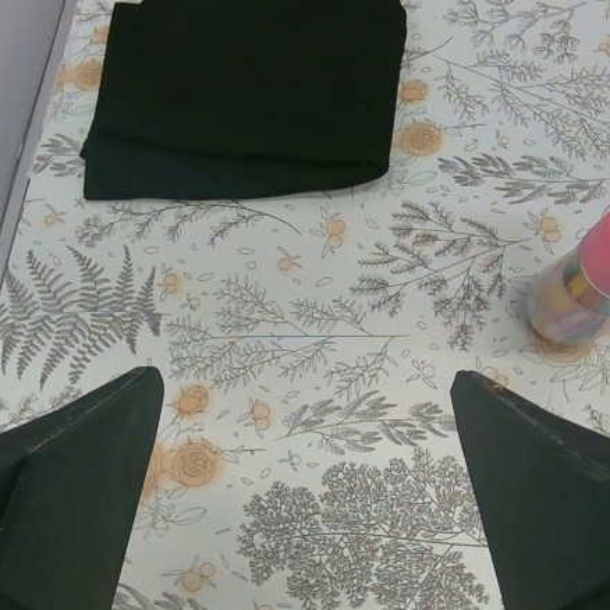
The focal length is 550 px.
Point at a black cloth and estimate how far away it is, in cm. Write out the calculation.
Position in the image: (248, 88)
Endpoints: (99, 89), (396, 89)
Apparent size = 396 − 99 = 297 px
Real size ≈ 21.8 cm
Depth = focal length × real size ÷ apparent size = 550 × 21.8 ÷ 297 = 40.4 cm
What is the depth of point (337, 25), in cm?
39.0
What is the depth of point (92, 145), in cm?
39.3
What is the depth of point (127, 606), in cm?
32.0
